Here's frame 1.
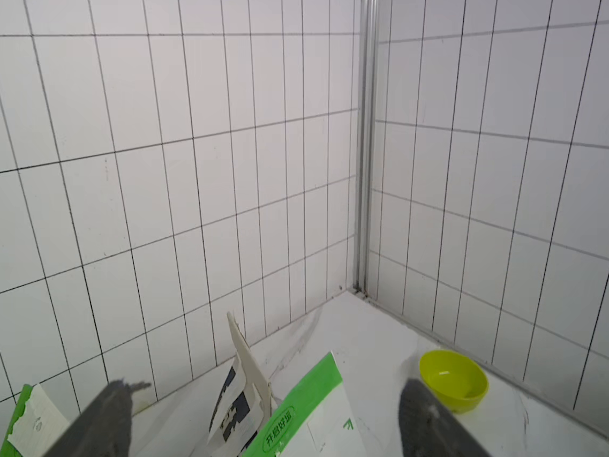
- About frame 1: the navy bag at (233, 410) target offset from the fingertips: 2.9 centimetres to the left, 36.6 centimetres down and 23.9 centimetres forward.
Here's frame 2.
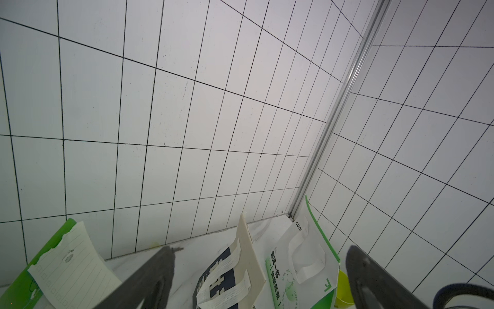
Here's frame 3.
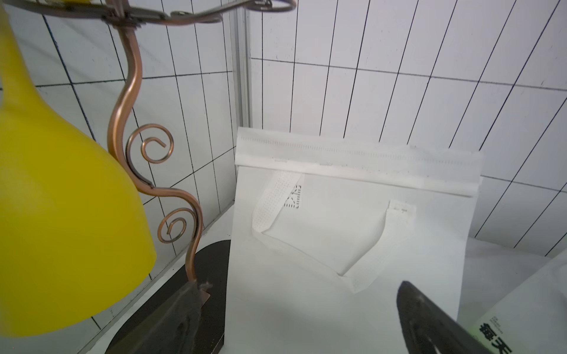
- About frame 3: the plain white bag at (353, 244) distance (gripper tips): 11.2 centimetres.
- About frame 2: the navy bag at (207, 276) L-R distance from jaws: 9.6 centimetres to the left.
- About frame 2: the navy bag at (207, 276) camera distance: 34.7 centimetres.
